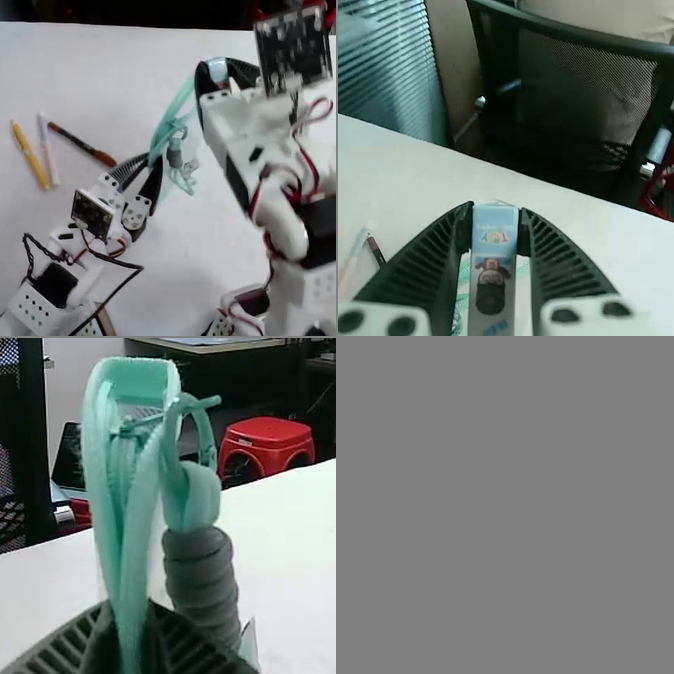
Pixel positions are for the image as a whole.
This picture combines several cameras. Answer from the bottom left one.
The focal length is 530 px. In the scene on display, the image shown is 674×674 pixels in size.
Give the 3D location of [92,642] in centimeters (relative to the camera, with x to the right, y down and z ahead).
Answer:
(-1.6, 2.9, 11.5)

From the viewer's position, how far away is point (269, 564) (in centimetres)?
44.1

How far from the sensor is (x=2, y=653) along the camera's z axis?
37.2 centimetres

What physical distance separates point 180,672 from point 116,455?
0.05 metres

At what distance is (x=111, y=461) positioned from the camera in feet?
0.42

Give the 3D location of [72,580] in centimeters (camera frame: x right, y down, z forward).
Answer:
(-8.0, 6.2, 44.7)

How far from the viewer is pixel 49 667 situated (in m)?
0.10

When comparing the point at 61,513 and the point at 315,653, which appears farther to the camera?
the point at 61,513

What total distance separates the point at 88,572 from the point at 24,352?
32.8 centimetres

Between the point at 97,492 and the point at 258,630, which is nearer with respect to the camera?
the point at 97,492

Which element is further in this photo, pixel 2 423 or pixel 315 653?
pixel 2 423

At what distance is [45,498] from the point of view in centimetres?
78.2

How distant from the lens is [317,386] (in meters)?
2.49

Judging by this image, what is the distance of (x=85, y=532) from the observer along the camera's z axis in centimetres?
52.1

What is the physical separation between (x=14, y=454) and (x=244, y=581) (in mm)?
433

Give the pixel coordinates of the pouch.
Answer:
[132, 494]

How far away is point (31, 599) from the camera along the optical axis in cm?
42.6

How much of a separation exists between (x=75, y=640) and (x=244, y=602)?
0.30 m
